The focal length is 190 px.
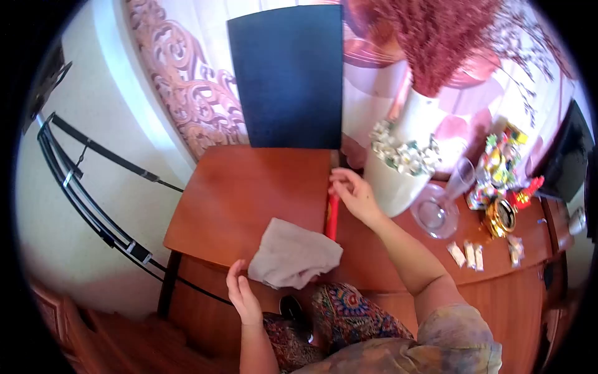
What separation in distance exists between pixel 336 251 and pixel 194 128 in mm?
772

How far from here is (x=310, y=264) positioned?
1.281ft

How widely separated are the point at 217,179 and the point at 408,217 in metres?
0.650

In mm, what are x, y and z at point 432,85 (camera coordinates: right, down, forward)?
(209, -186, 237)

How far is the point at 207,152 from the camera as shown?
0.640m

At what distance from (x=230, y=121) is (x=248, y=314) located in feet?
2.155

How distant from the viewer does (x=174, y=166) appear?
2.510ft

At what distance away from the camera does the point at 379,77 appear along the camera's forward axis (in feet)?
1.494

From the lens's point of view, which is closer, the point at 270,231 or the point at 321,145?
the point at 270,231

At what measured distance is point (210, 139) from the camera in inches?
29.56

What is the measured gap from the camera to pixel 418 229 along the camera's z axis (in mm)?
562

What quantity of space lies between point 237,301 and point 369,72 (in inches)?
25.55

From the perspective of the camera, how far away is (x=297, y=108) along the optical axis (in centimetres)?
50.2

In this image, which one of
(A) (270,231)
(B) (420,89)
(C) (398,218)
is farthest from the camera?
(C) (398,218)

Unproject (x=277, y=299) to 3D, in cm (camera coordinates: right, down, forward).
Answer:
(-13.2, 43.8, 70.8)

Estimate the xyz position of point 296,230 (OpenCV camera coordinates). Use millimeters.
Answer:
(-29, 83, 436)

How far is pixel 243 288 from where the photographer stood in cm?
30.9

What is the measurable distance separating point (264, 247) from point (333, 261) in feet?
0.519

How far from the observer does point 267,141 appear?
1.986 ft

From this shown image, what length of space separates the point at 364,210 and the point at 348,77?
1.314 feet

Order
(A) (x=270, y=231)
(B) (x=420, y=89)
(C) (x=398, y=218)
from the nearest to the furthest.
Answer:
(B) (x=420, y=89), (A) (x=270, y=231), (C) (x=398, y=218)

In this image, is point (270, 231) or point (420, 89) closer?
point (420, 89)
